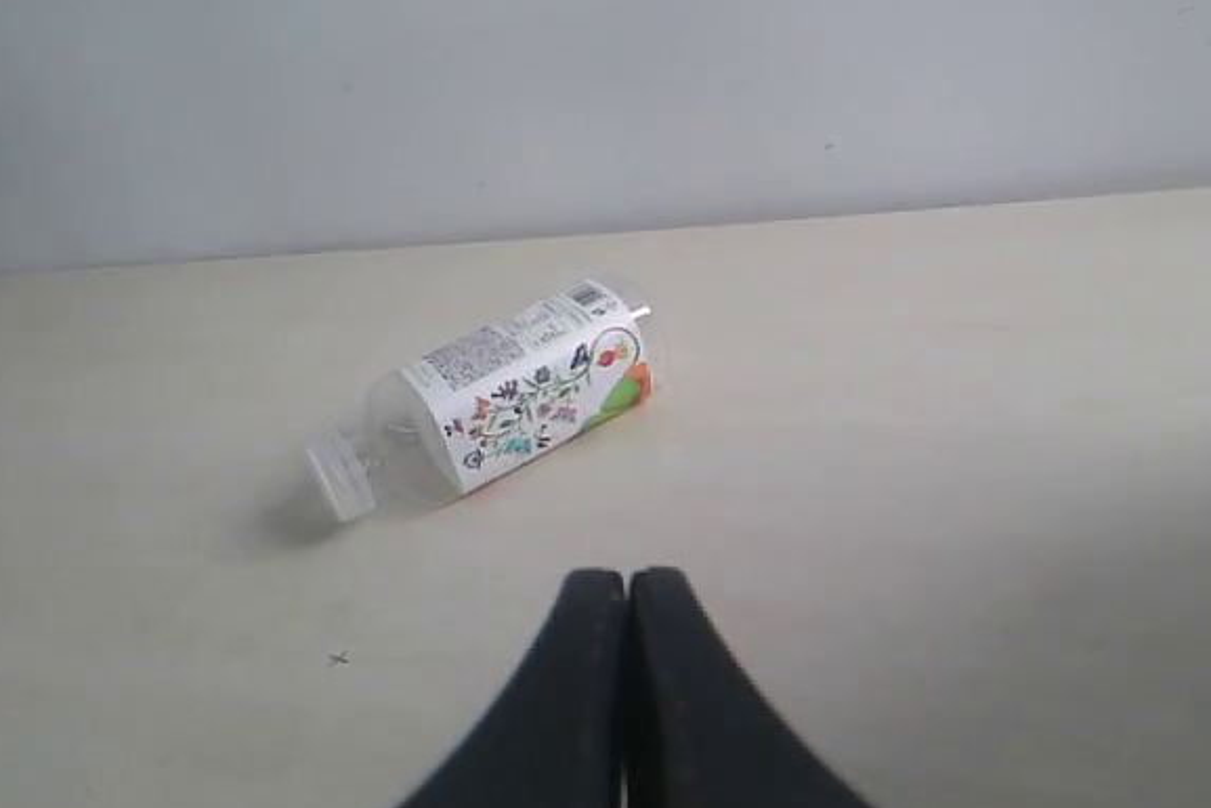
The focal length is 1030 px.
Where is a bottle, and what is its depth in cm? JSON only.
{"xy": [502, 410], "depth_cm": 49.3}
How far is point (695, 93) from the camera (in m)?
0.675
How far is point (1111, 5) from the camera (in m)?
0.582
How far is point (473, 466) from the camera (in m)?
0.498
